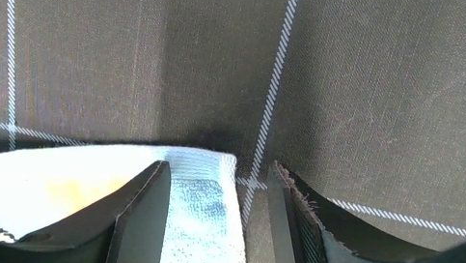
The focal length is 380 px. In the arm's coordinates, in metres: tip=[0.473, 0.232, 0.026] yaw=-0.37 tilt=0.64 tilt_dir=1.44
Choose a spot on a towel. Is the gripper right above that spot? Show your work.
Towel: at (12, 193)
Where the gripper would land: (218, 169)
Error right in the picture ≈ -0.092 m
Error up in the picture ≈ -0.016 m
Picture right, in the arm's axes = (cos(yaw), sin(yaw)) = (cos(-0.37), sin(-0.37)) = (0.932, -0.362)
Picture up, in the arm's axes = (-sin(yaw), cos(yaw)) = (0.362, 0.932)
Move = error right × picture right + error up × picture up = -0.092 × (0.932, -0.362) + (-0.016) × (0.362, 0.932) = (-0.092, 0.018) m
New position = tip + move = (0.473, 0.232) + (-0.092, 0.018) = (0.381, 0.250) m
Distance to move = √((-0.092)² + 0.018²) = 0.094 m
Lined up (within 0.02 m)? 0.094 ≥ 0.02, so no
